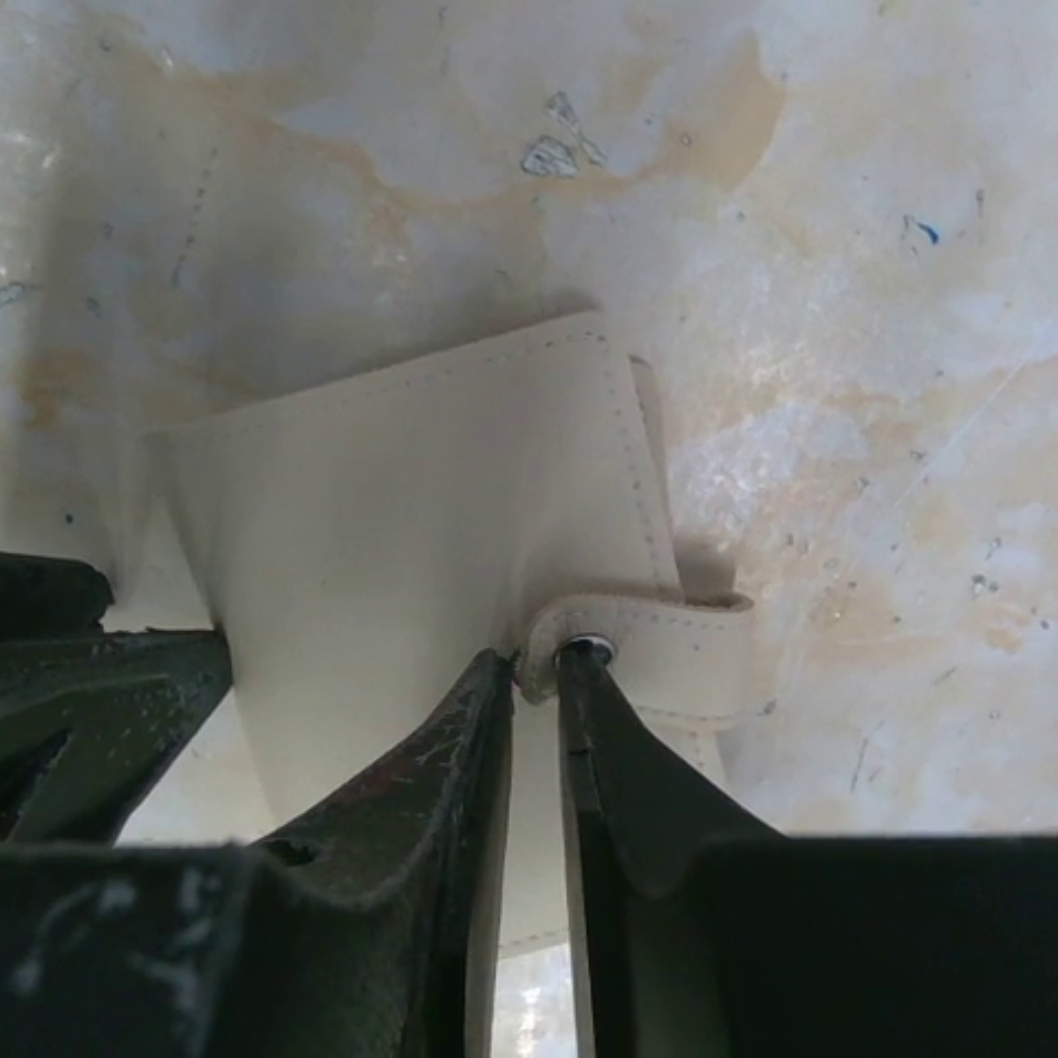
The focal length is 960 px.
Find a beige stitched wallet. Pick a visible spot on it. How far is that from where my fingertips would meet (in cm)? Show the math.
Where the fingertips would meet: pixel (537, 667), depth ≈ 14.9 cm
Beige stitched wallet: pixel (422, 519), depth ≈ 16.4 cm
Forward = object depth − fingertip depth = 16.4 − 14.9 = 1.5 cm
Right of the fingertips ≈ -2.0 cm
Down from the fingertips ≈ -2.3 cm
Distance = √(forward² + right² + down²) = √(1.5² + (-2.0)² + (-2.3)²) = 3.4 cm
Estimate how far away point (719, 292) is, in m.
0.15
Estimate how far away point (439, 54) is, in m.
0.14
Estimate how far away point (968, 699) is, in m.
0.17
